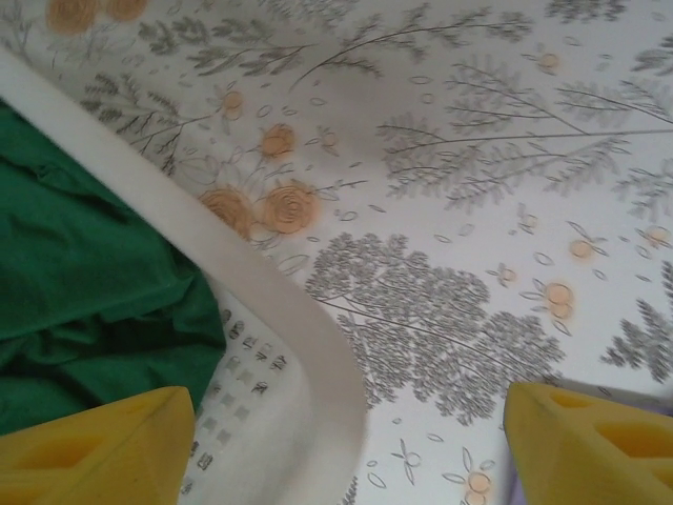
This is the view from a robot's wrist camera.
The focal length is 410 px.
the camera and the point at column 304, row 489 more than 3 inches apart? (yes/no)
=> yes
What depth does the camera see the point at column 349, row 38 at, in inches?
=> 8.9
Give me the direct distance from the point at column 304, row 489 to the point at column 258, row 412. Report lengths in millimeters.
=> 116
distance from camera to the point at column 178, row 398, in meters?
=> 0.086
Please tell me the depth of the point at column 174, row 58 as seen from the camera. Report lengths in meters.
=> 0.246
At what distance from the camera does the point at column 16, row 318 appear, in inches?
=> 7.6
